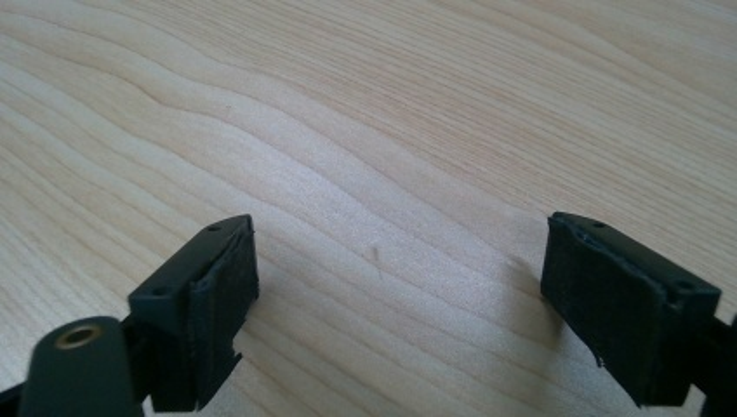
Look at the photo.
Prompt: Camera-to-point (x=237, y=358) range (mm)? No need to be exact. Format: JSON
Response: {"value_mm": 91}

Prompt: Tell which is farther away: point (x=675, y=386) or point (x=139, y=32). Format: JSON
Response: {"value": "point (x=139, y=32)"}

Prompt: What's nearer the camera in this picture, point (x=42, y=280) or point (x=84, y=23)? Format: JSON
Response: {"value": "point (x=42, y=280)"}

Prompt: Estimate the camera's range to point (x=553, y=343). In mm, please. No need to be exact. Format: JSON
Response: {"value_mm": 97}

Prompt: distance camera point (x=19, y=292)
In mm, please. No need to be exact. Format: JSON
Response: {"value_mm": 102}

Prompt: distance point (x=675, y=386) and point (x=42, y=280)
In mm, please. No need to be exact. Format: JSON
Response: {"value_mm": 146}

